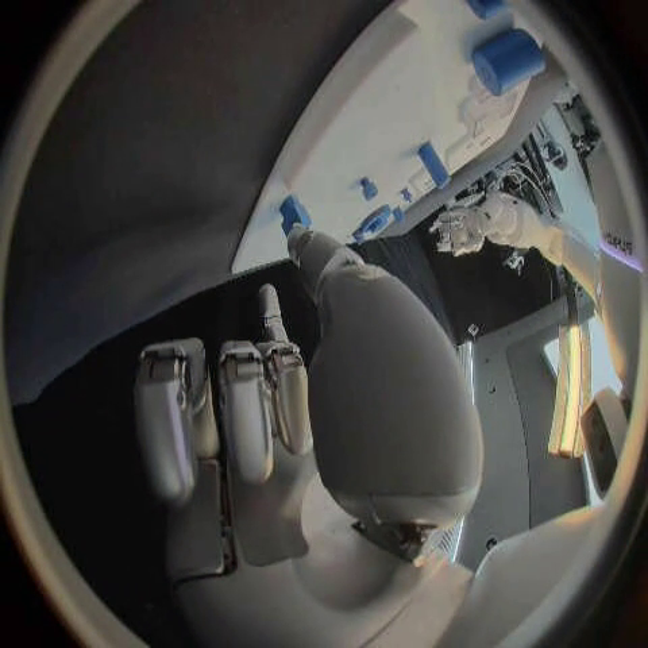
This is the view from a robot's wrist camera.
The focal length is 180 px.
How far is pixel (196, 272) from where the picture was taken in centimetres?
15.4
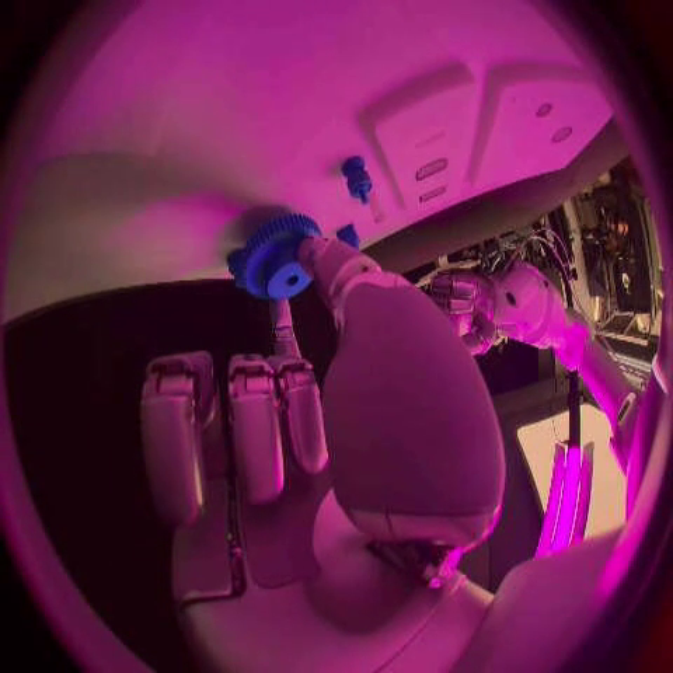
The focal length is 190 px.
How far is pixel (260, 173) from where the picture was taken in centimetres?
7.6
